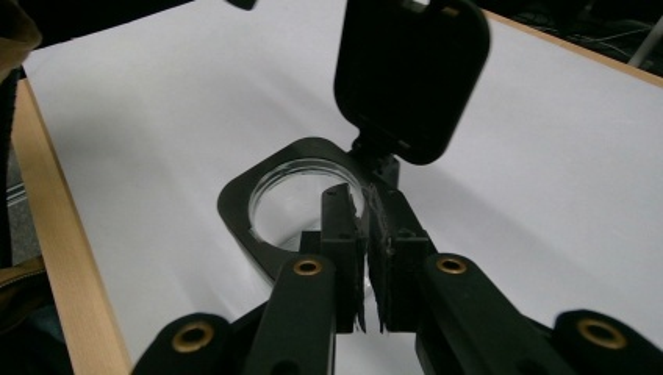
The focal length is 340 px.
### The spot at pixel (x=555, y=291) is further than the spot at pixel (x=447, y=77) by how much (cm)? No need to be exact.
roughly 8 centimetres

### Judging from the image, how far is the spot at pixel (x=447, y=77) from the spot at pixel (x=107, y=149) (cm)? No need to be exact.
roughly 30 centimetres

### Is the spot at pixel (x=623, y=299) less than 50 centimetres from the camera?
yes

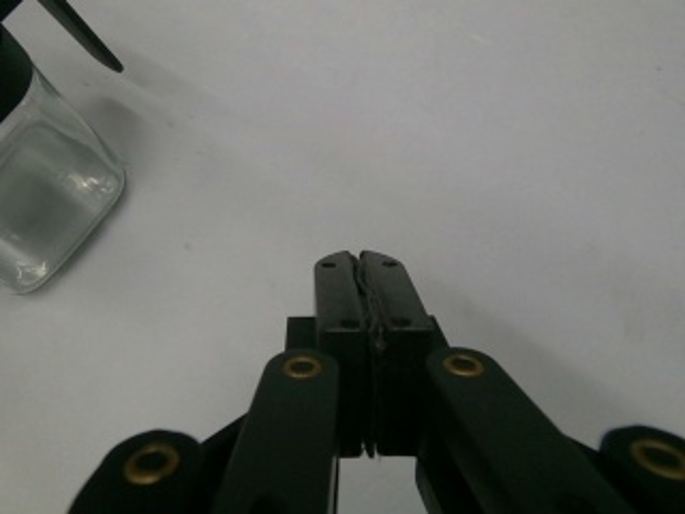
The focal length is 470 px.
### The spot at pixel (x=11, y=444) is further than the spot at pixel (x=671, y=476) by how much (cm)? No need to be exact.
roughly 11 centimetres

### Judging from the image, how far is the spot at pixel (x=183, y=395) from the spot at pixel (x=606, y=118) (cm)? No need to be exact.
roughly 20 centimetres

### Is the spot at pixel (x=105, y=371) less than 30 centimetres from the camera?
yes

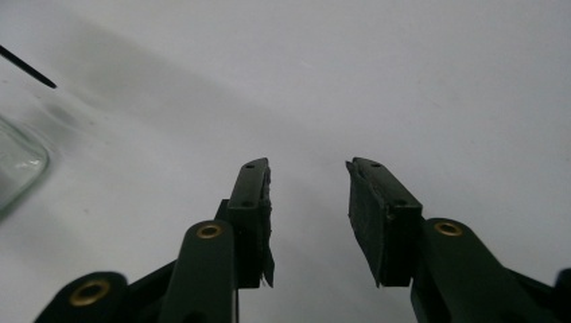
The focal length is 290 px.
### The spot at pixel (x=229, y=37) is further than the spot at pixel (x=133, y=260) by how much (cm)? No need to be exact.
roughly 8 centimetres

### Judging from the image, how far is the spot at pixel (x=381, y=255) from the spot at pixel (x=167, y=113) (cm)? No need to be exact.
roughly 16 centimetres

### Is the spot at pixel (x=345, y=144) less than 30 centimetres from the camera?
yes

